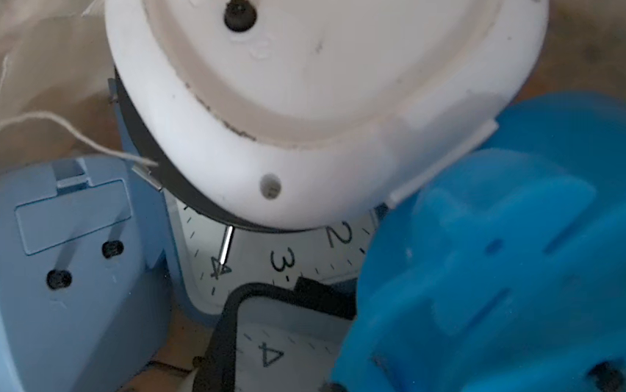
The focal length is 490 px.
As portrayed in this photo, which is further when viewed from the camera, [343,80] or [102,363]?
[102,363]

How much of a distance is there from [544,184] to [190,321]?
0.175 metres

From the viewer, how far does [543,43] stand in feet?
0.395

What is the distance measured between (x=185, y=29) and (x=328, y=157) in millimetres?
45

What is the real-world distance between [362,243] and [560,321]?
98mm

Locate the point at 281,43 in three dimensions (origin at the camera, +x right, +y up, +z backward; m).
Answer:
(-0.008, 0.034, -0.113)

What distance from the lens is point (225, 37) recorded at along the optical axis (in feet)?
0.371

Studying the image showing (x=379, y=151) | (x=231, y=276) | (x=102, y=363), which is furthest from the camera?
(x=231, y=276)

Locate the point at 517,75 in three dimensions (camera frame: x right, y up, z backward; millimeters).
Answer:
(44, 26, -119)

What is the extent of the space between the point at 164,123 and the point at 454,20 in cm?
6.9

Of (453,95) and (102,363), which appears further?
(102,363)

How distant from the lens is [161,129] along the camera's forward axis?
4.38 inches

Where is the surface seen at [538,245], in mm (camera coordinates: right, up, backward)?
(44, -8, -112)

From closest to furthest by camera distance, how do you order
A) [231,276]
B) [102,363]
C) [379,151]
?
[379,151], [102,363], [231,276]

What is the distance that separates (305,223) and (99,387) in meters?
0.125

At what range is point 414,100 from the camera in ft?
0.368

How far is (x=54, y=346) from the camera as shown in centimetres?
16.9

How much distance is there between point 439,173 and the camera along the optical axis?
11.9cm

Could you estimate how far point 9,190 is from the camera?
0.162m

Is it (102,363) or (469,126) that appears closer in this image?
(469,126)

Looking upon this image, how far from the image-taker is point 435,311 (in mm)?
114

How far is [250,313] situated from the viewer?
0.577ft
